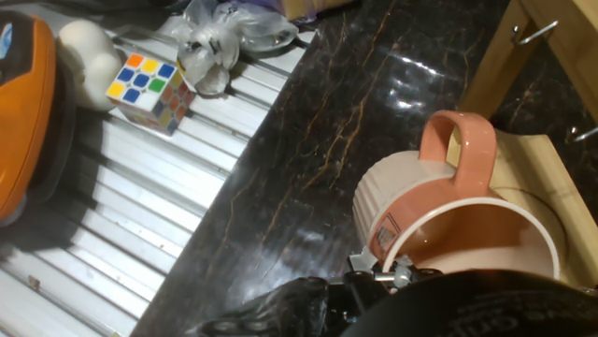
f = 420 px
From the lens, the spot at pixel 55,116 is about 15.8 inches away.
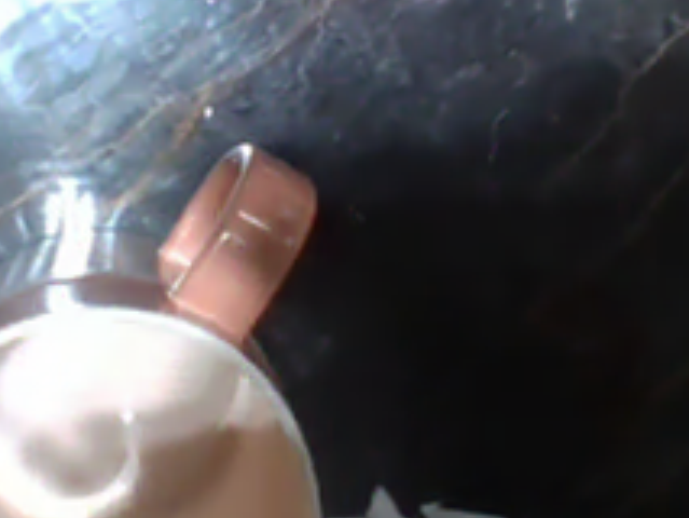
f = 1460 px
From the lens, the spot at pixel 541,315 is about 14.6 inches away.
